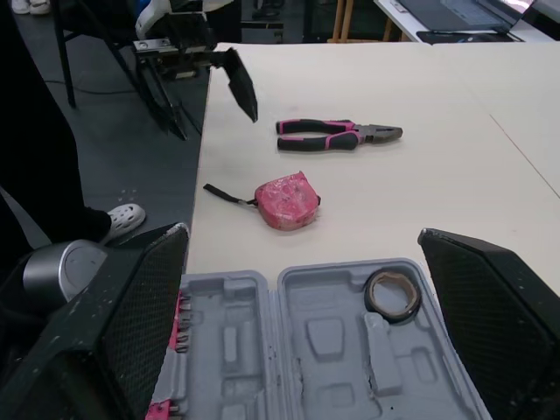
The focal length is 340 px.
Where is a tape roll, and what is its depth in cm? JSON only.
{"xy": [380, 277], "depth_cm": 28.0}
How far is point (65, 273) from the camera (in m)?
0.337
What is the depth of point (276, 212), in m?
0.324
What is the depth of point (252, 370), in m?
0.235
